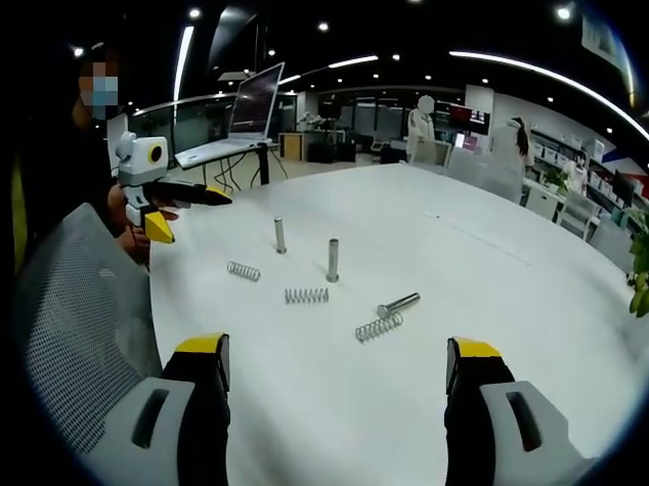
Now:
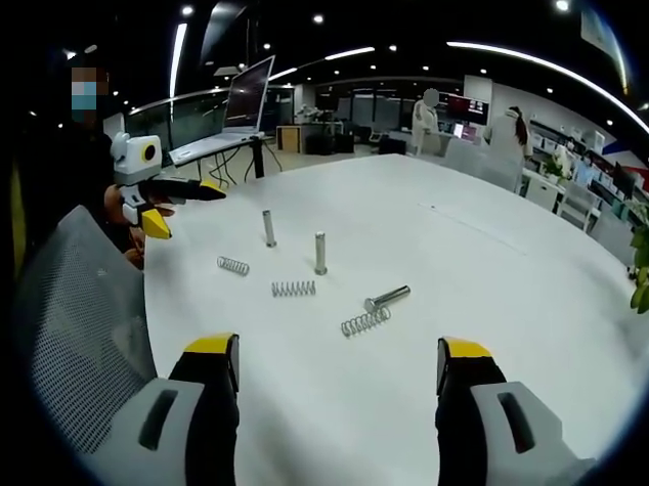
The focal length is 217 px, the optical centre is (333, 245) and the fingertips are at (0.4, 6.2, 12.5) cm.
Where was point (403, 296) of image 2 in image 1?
[413, 302]
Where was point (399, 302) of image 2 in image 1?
[410, 308]
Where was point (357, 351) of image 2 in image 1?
[367, 357]
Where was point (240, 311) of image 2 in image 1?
[250, 317]
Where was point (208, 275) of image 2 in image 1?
[216, 280]
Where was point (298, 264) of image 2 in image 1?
[309, 271]
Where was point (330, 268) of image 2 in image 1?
[341, 275]
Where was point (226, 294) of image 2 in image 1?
[236, 299]
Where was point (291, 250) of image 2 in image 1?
[301, 256]
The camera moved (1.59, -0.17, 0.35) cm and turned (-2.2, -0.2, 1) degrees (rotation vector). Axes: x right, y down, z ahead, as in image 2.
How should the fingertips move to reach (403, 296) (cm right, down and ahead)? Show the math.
Same point in image 1: (413, 302)
Lens distortion: too large to triangulate
Estimated depth ≈ 25.1 cm
Right of the camera ≈ 8.5 cm
Down from the camera ≈ 6.2 cm
Offset = (right, down, depth) - fingertips = (8.5, 6.2, 25.1) - (0.4, 6.2, 12.5) = (8.1, 0.0, 12.6) cm
Between the fingers? no
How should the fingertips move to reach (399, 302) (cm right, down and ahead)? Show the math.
Same point in image 1: (410, 308)
Lens distortion: too large to triangulate
Estimated depth ≈ 24.3 cm
Right of the camera ≈ 7.8 cm
Down from the camera ≈ 6.7 cm
Offset = (right, down, depth) - fingertips = (7.8, 6.7, 24.3) - (0.4, 6.2, 12.5) = (7.4, 0.5, 11.8) cm
Between the fingers? no
